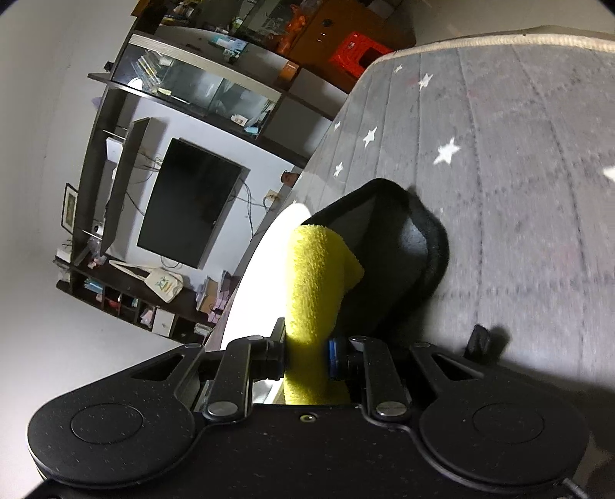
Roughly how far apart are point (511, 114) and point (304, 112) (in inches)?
76.49

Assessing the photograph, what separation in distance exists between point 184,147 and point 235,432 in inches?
85.46

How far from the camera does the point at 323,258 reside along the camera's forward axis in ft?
0.362

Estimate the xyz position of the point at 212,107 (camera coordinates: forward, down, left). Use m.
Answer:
(1.534, -0.910, 0.586)

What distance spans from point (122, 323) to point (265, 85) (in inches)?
89.36

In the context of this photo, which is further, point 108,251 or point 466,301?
point 108,251

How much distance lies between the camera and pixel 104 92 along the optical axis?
1.244m

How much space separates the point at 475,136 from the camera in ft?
0.457

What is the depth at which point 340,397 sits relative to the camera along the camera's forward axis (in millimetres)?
98

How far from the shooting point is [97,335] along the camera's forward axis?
1.914 meters

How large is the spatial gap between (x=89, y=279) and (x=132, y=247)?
543mm

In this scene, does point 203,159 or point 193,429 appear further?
point 203,159

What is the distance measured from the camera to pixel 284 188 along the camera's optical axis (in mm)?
2072

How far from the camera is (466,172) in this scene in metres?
0.139

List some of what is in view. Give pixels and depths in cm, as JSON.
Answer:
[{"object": "yellow sponge", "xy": [311, 276], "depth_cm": 10.8}]

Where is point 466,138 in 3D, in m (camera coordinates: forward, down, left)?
(0.146, -0.072, -0.097)

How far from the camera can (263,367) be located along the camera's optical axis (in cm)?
9.0

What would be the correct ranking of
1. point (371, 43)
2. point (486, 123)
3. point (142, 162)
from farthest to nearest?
point (142, 162)
point (371, 43)
point (486, 123)
